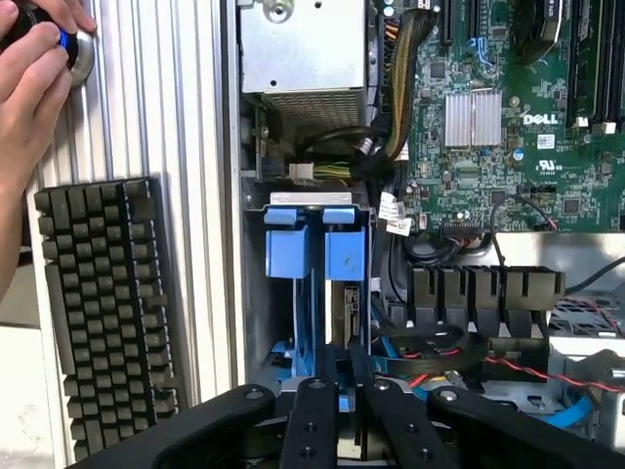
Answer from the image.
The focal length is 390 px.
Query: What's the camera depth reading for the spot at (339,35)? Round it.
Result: about 0.19 m
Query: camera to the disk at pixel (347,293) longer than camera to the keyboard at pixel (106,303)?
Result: nope
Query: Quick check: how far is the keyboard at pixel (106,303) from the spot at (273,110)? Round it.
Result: about 0.27 m
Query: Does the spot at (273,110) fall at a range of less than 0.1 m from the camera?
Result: nope
